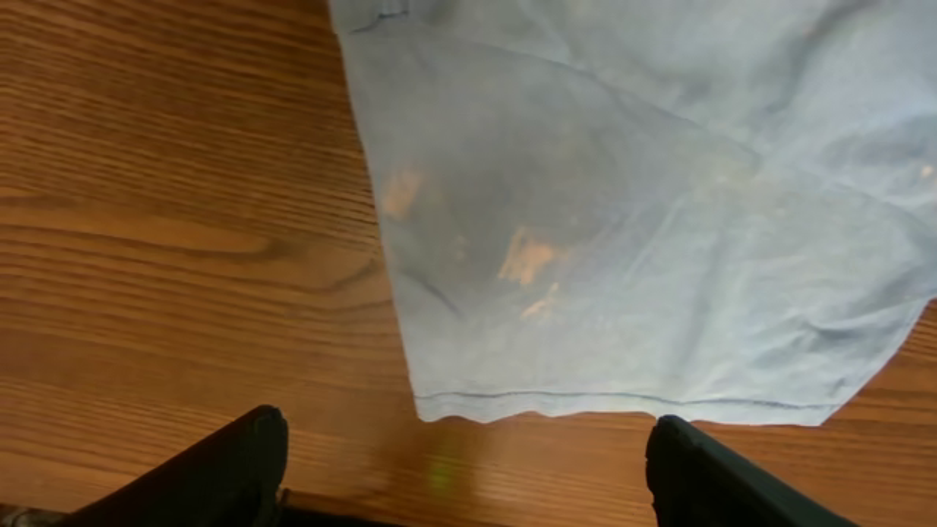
Would the tool's pointing direction hit within 40 mm of the sleeve hem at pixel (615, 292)?
(a) Yes
(b) No

(b)

Depth to the sleeve hem, please.
(a) 188 mm
(b) 868 mm
(c) 1865 mm
(d) 404 mm

(a)

